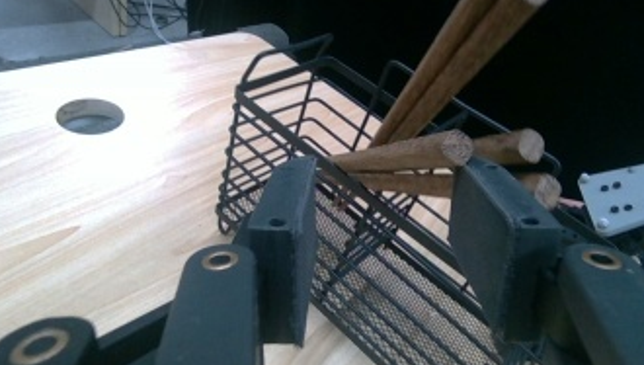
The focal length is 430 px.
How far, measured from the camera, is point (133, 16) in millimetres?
1655

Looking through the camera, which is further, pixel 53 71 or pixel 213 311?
pixel 53 71

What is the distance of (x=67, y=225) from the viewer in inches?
11.10

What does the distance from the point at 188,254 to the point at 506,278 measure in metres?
0.251

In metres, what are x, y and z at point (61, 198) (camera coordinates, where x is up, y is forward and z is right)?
(-0.010, 0.296, -0.177)

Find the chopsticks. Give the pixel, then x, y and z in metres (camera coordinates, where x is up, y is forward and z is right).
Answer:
(436, 153), at (0.007, 0.095, 0.026)

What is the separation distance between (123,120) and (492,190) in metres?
0.359

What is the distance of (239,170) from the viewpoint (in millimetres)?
361

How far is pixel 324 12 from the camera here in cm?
142.3

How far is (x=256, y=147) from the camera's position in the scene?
38.8cm

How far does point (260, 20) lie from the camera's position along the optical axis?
1.528m

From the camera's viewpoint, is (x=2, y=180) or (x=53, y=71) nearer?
(x=2, y=180)

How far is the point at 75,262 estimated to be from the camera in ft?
0.871

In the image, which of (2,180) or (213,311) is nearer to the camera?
(213,311)

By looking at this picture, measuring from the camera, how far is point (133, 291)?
10.30 inches

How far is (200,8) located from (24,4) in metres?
0.694

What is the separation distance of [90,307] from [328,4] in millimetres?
1345

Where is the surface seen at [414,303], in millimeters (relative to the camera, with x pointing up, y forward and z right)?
(-88, 309, 68)
